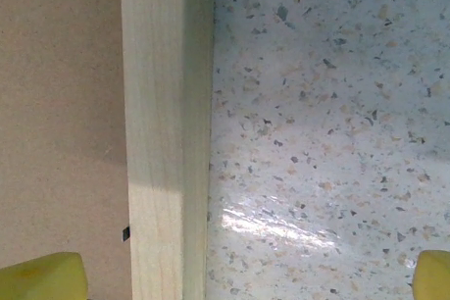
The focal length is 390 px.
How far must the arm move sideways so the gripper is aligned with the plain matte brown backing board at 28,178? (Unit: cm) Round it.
From here, 9 cm to the left.
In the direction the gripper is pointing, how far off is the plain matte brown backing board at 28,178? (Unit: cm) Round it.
Roughly 6 cm ahead of the tips.
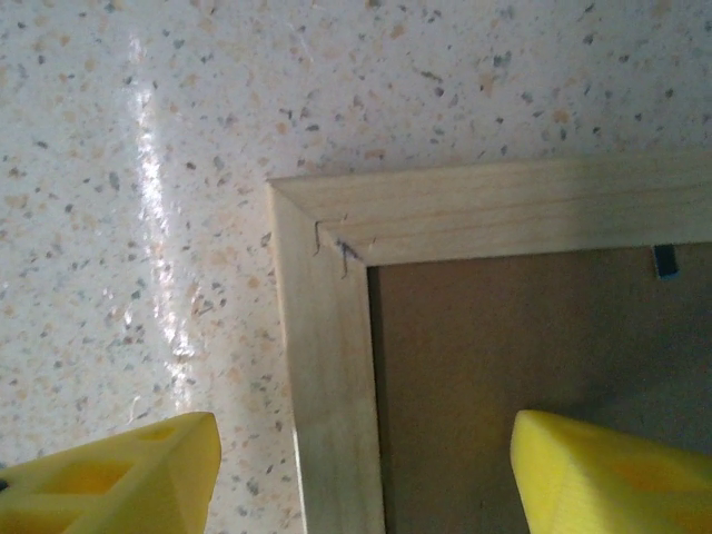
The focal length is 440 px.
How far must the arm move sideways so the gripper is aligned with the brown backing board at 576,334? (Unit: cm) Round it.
From here, 5 cm to the right.
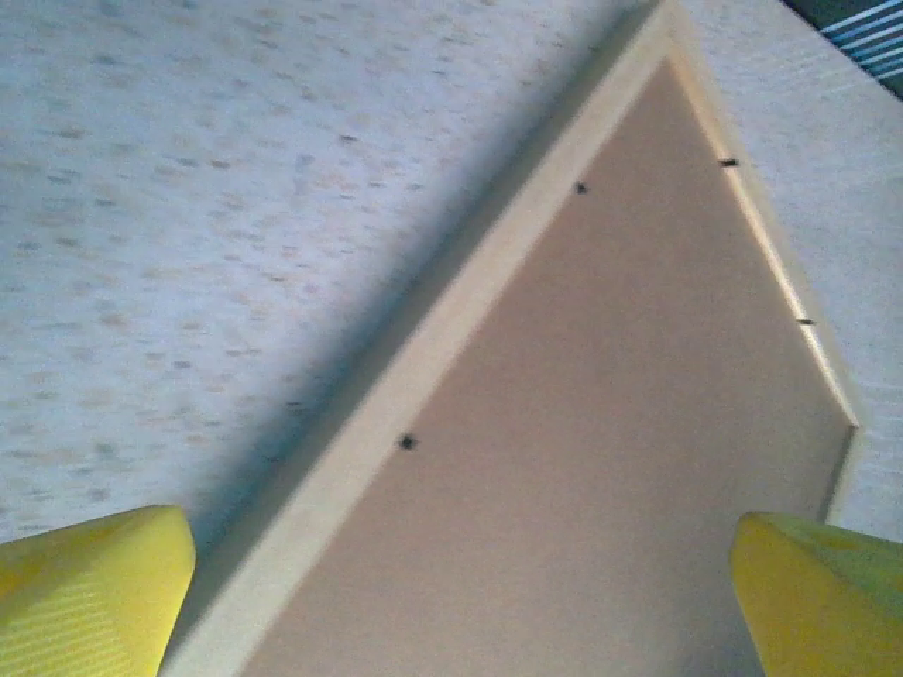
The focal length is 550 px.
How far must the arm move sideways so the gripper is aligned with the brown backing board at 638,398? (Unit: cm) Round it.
From here, 9 cm to the right.
